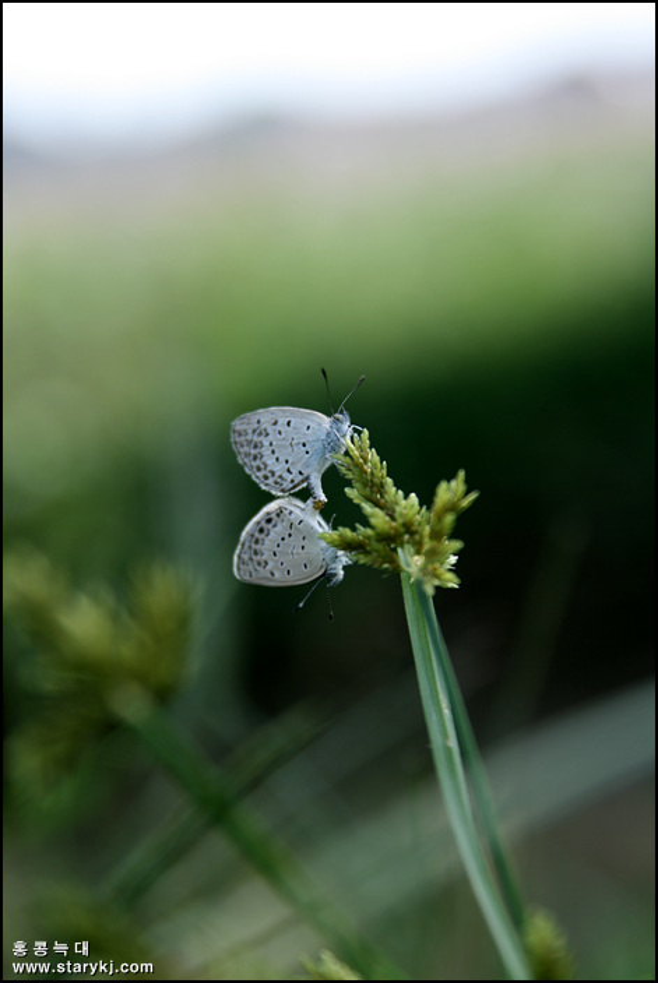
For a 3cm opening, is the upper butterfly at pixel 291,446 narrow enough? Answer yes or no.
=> Yes.
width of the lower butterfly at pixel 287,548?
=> 1.3cm.
